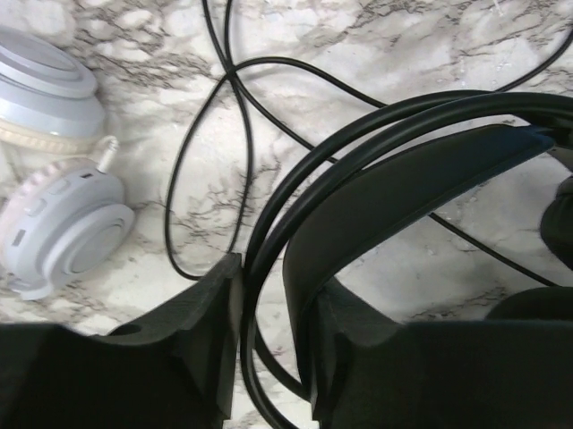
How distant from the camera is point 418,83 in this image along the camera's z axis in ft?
0.707

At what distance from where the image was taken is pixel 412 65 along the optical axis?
0.214m

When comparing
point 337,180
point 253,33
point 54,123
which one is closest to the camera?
point 337,180

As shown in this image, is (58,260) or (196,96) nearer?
(58,260)

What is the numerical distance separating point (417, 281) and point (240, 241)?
131 millimetres

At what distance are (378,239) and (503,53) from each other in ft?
0.572

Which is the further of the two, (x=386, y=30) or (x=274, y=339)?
(x=274, y=339)

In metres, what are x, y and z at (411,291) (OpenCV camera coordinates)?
(0.087, 0.052, 0.250)

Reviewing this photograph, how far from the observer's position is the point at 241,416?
0.997 ft

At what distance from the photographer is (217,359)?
0.337 feet

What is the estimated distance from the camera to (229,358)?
0.123 m

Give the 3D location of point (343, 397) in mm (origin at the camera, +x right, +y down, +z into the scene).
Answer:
(10, 33, 65)

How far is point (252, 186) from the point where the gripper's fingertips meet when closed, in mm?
110

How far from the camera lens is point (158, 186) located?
0.261 meters

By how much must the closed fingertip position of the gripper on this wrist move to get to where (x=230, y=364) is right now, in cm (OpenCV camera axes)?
(-1.4, 3.3, -2.4)

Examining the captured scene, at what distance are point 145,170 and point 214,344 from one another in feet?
0.643

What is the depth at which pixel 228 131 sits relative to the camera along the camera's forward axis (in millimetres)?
242

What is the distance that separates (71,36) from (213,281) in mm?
237

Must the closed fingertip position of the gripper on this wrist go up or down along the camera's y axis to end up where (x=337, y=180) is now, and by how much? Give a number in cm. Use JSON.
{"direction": "up", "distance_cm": 3.2}

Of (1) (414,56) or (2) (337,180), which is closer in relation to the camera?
(2) (337,180)

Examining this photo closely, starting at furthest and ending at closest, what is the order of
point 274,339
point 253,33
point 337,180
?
point 274,339 → point 253,33 → point 337,180

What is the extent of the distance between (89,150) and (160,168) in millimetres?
48

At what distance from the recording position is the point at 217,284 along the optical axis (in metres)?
0.107

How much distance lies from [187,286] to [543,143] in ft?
0.809

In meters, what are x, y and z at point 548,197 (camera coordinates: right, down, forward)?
(0.164, -0.013, 0.220)

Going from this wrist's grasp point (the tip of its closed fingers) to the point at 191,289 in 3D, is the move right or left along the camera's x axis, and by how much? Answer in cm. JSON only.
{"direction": "left", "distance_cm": 2.2}

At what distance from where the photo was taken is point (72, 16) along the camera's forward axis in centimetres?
23.9
